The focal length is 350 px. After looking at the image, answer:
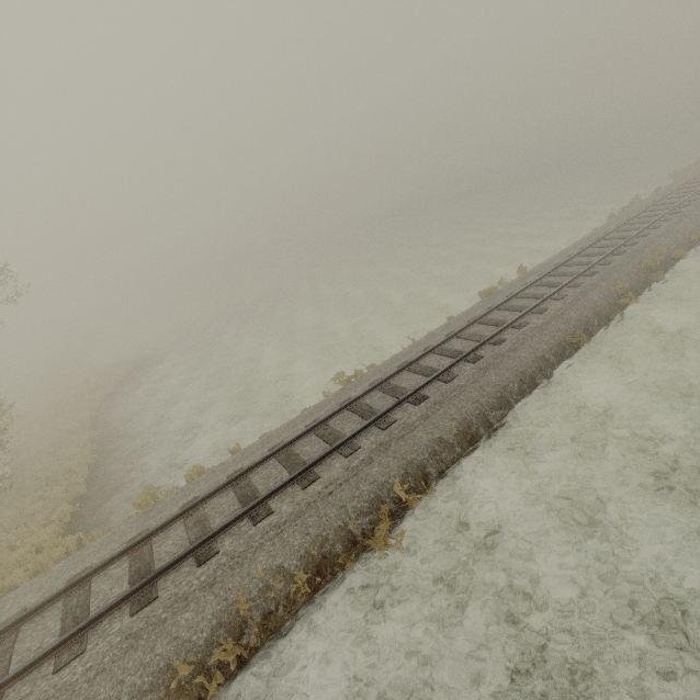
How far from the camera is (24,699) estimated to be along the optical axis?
6397mm

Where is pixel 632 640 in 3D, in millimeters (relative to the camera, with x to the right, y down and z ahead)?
(4448, 4573, 5533)

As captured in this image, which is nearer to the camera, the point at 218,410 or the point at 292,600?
the point at 292,600

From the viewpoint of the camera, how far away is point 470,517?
27.1 ft

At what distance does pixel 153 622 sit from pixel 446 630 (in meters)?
5.78

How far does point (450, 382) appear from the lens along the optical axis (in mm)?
11541

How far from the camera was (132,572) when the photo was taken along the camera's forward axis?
27.1ft

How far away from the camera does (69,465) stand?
14898mm

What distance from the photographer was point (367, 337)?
2081 cm

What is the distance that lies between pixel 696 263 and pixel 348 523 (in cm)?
1995

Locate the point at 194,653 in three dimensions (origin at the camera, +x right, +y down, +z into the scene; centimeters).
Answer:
(-289, 564, 652)

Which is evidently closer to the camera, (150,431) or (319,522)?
(319,522)

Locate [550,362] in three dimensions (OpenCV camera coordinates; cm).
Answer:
(667, 42, 1171)

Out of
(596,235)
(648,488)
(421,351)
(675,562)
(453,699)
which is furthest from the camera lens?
(596,235)

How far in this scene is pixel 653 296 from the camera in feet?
48.2

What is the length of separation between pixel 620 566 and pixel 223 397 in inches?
657

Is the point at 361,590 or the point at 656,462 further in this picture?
the point at 656,462

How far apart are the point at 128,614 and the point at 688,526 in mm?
11395

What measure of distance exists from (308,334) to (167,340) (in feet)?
60.1

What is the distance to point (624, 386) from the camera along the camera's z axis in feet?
35.5

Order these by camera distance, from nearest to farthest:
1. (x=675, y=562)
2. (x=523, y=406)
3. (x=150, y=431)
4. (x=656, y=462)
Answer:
(x=675, y=562)
(x=656, y=462)
(x=523, y=406)
(x=150, y=431)

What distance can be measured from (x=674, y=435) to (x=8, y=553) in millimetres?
19697
